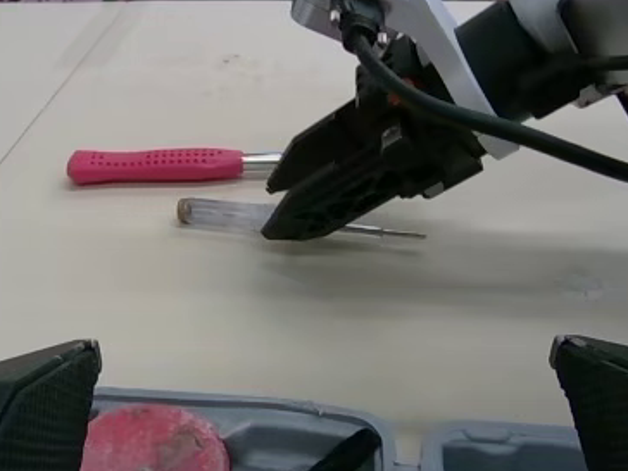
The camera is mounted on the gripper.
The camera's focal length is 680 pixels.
[request] Check: the spot at (x=321, y=389) nearer than 50 centimetres to camera? Return a boolean.
[reply] True
[request] Next: depth of the spot at (x=95, y=168) minus depth of the spot at (x=533, y=52).
[reply] Around 12.4 centimetres.
[request] distance from camera to the spot at (x=540, y=316)?
[reply] Around 30.8 centimetres.
[request] Quick check: how far is the spot at (x=321, y=389) from the spot at (x=95, y=168)?
[reply] Around 20.7 centimetres.
[request] Measure how far the spot at (x=533, y=52) and the spot at (x=540, y=316) are from each other.
[reply] Around 11.3 centimetres.
[request] Give me the depth of the spot at (x=566, y=49).
[reply] Around 26.7 centimetres.
